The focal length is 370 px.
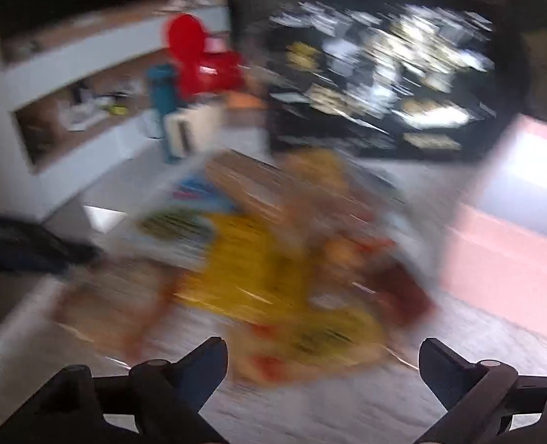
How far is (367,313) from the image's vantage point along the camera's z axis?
0.629ft

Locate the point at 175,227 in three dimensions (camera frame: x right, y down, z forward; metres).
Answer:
(-0.079, 0.004, 0.293)

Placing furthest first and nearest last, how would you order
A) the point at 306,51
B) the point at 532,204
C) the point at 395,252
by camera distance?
the point at 306,51, the point at 532,204, the point at 395,252

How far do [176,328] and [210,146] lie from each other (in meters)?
0.293

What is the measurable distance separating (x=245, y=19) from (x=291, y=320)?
3.078m

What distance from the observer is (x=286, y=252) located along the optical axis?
0.231 metres

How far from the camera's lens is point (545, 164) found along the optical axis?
27.2 centimetres

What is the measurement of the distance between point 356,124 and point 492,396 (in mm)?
326

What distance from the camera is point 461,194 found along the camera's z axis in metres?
0.304

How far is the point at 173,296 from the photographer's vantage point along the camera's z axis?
242 mm

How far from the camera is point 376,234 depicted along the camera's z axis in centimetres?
25.4

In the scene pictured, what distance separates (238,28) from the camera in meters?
2.697

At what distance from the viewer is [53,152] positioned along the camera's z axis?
1683mm

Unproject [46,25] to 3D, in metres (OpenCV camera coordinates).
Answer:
(-1.215, -1.044, 1.477)

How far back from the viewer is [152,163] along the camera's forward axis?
811mm

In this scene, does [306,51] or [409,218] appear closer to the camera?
[409,218]

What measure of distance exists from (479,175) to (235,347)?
291 millimetres

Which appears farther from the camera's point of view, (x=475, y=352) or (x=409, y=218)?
(x=409, y=218)

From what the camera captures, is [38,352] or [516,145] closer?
[38,352]

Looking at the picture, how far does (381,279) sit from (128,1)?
2.336 m

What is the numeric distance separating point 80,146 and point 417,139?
6.001 feet

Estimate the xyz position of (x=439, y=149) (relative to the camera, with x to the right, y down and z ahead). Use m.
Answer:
(0.166, -0.077, 0.346)

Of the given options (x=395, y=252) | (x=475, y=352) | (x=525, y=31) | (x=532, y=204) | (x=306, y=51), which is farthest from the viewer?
(x=525, y=31)
